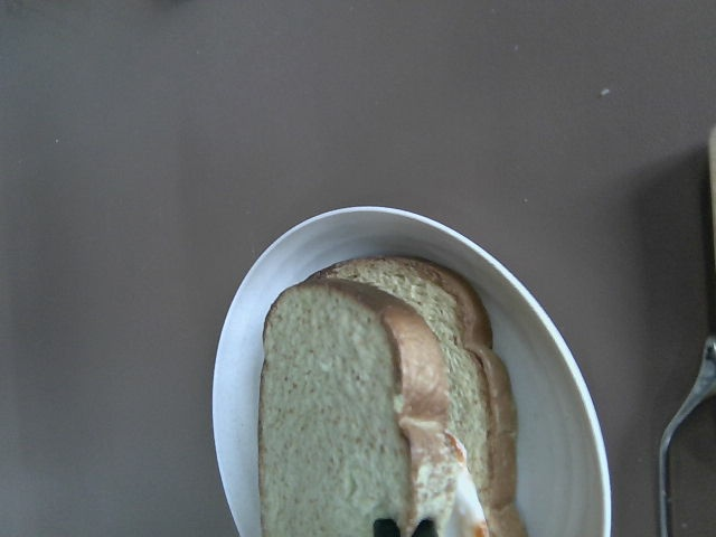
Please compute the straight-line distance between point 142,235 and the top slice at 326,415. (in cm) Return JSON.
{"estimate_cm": 28.3}
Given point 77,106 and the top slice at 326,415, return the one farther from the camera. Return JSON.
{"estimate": "point 77,106"}
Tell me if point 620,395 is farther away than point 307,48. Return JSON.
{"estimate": false}
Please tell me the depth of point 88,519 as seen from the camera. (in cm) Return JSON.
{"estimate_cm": 45.4}
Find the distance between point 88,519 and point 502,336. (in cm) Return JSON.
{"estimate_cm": 43.5}
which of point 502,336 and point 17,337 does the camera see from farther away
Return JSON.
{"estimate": "point 17,337"}
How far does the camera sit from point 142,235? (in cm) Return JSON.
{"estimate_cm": 38.2}
